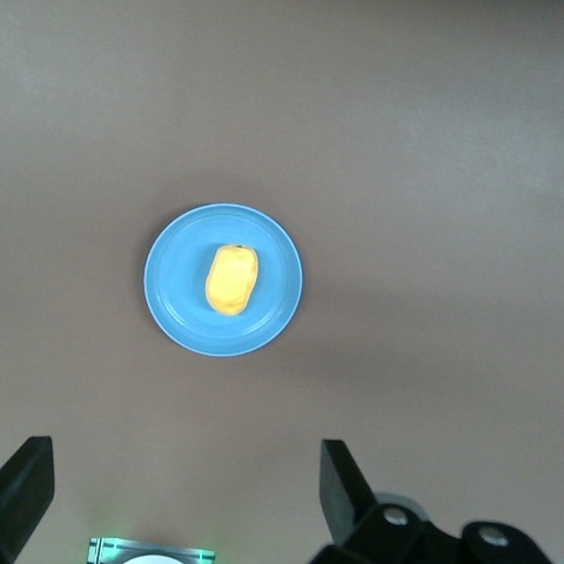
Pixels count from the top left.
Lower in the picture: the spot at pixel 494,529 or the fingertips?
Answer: The spot at pixel 494,529
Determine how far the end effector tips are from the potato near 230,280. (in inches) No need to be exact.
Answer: 15 in
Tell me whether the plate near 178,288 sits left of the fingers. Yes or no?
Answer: Yes
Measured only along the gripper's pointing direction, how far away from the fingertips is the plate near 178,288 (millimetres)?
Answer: 423 mm
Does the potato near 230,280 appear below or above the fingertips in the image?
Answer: Above
